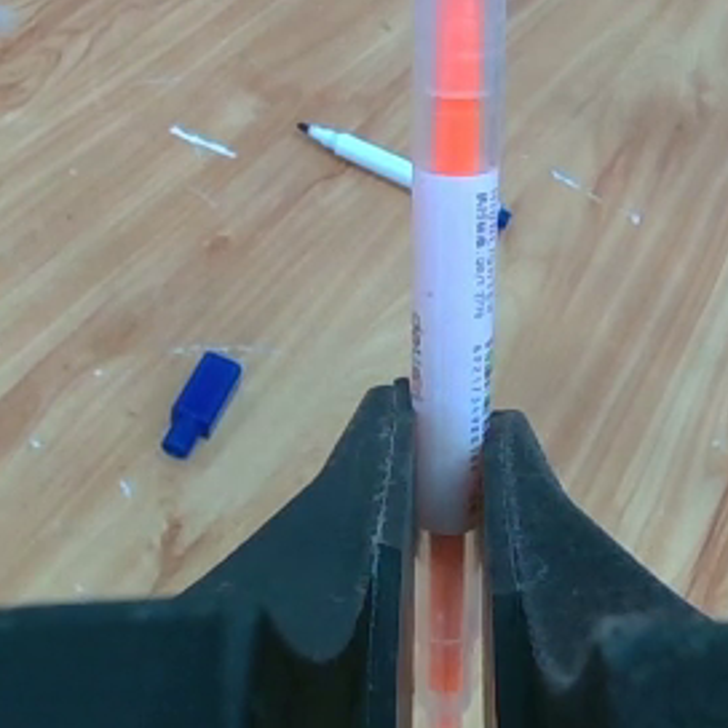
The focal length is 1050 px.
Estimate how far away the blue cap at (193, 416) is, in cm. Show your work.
True size ≈ 3.4 cm
Opposite edges: (172, 456), (226, 358)
Size in pixels = √((226 − 172)² + (456 − 358)²) = 112 px
Depth = focal length × true size ÷ size in pixels = 1050 × 3.4 ÷ 112 = 31.9 cm
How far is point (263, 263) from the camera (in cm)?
36.1
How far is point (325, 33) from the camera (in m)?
0.44
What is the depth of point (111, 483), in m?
0.30
